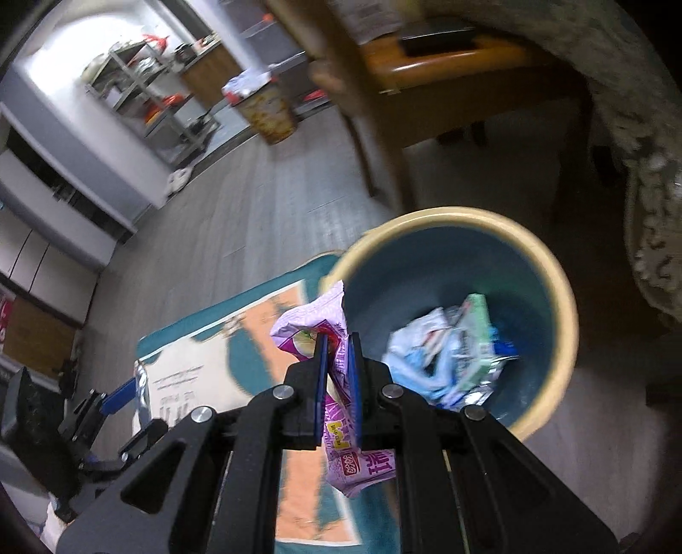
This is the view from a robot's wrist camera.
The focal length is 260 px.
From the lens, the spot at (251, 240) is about 0.846 m away.
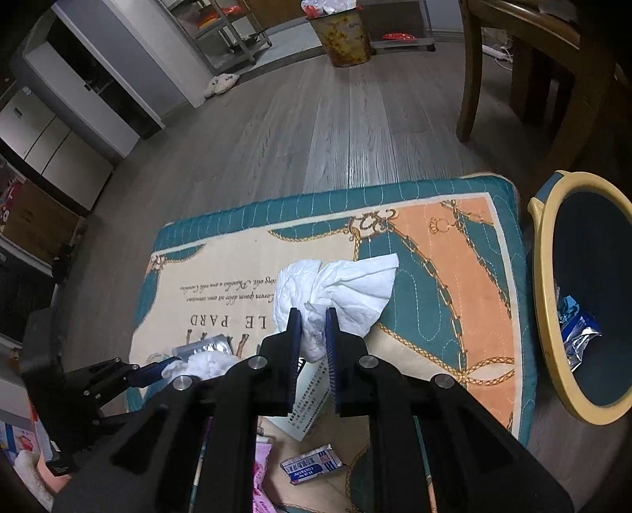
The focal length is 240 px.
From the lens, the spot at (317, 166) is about 0.632 m away.
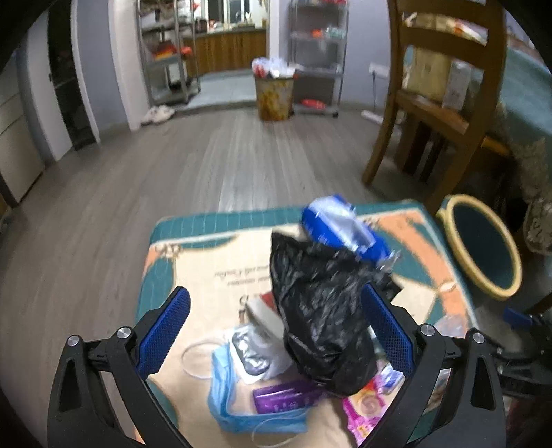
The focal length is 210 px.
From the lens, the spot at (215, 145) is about 0.993 m away.
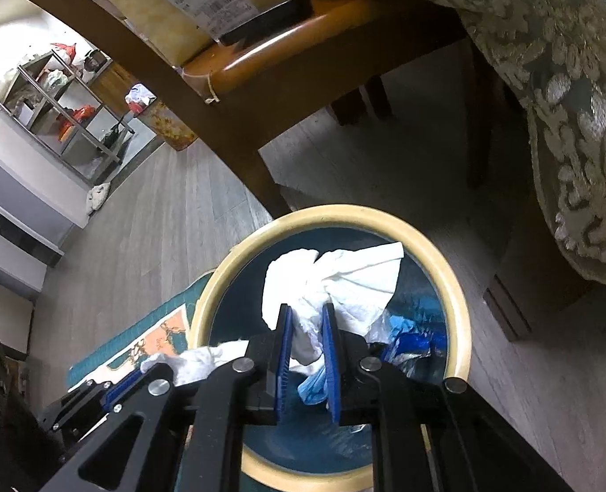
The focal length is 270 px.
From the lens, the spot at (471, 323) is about 0.376 m away.
